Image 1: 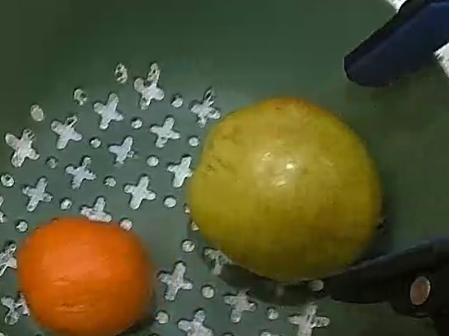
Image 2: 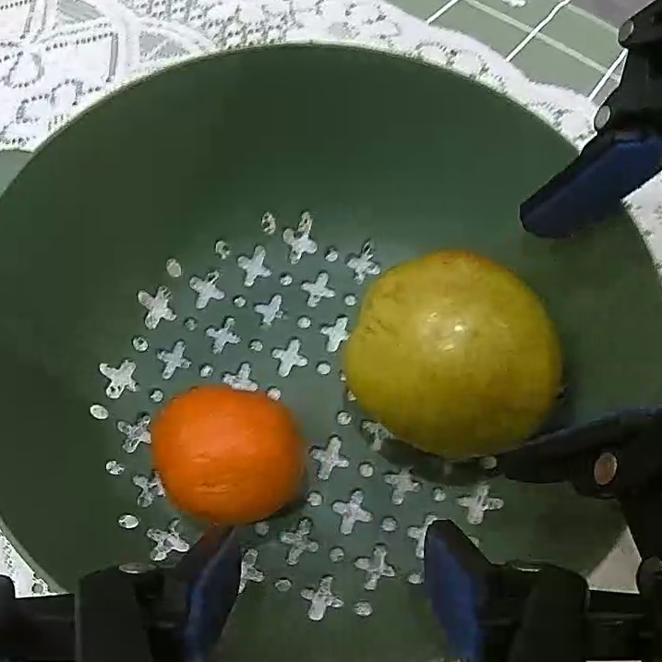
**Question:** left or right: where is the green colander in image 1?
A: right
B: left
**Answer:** B

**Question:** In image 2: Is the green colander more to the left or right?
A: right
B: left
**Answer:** B

